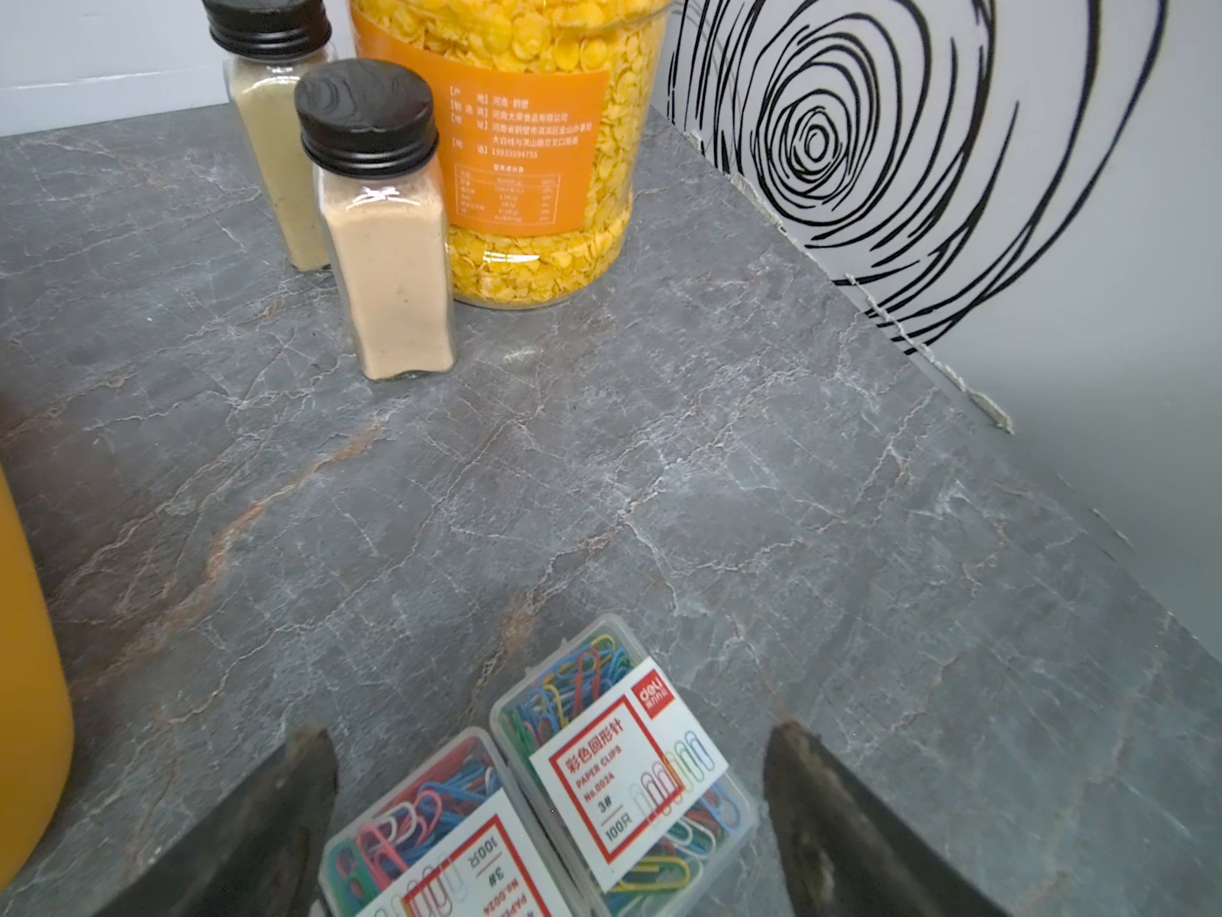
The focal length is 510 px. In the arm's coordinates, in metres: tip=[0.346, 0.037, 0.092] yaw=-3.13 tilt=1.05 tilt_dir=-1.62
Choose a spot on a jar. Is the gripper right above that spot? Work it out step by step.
Jar: at (538, 71)
Where the gripper would land: (532, 775)
Offset right in the image ~ -0.009 m
Offset up in the image ~ 0.190 m
Image right, in the arm's axes = (cos(yaw), sin(yaw)) = (cos(-3.13), sin(-3.13)) = (-1.000, -0.012)
Image up, in the arm's axes = (-sin(yaw), cos(yaw)) = (0.012, -1.000)
Move = offset right * image right + offset up * image up = -0.009 * (-1.000, -0.012) + 0.190 * (0.012, -1.000) = (0.011, -0.190) m
New position = tip + move = (0.346, 0.037) + (0.011, -0.190) = (0.357, -0.153) m
Length of the move = sqrt(0.011**2 + (-0.190)**2) = 0.190 m
Lined up (within 0.02 m)? 0.190 >= 0.02, so no
